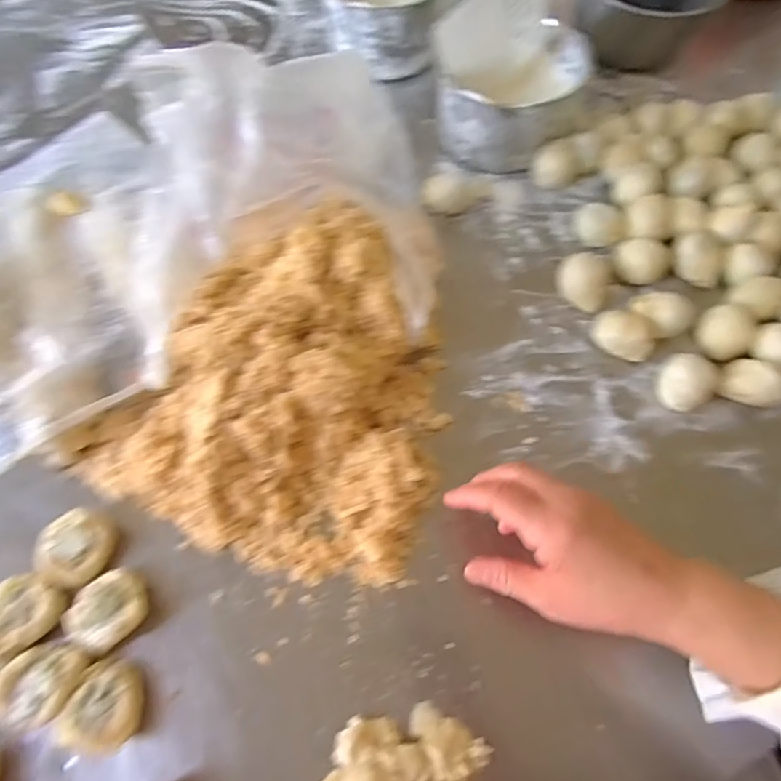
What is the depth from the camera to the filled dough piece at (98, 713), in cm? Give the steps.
Edges: (102, 659), (102, 754)
Real size across the line of sight ≈ 6.4 cm
Size in pixels = 754 - 659 = 95 px
Focal length ≈ 510 px
Distance = focal length * real size / size in pixels = 510 * 6.4 / 95 = 34.4 cm
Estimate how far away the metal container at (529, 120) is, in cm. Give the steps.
Edges: (435, 96), (584, 96)
Real size across the line of sight ≈ 16.0 cm
Size in pixels = 584 - 435 = 149 px
Distance = focal length * real size / size in pixels = 510 * 16.0 / 149 = 54.8 cm
